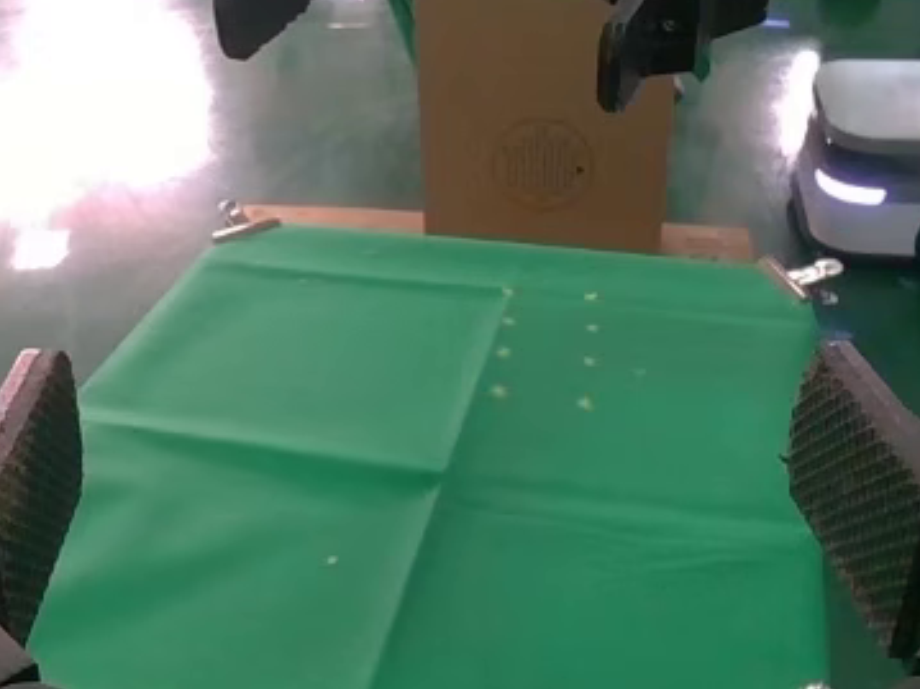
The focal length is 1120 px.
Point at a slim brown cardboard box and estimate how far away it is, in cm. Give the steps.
Pixel: (544, 167)
Opposite edges: (421, 102), (672, 124)
Size in pixels = sqrt((672 - 421)**2 + (124 - 102)**2) = 252 px
Actual size ~ 37.5 cm
Distance from the camera = focal length * actual size / size in pixels = 1120 * 37.5 / 252 = 166.7 cm
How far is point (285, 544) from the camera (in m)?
0.782
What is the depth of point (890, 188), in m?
2.112
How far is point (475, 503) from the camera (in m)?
0.816
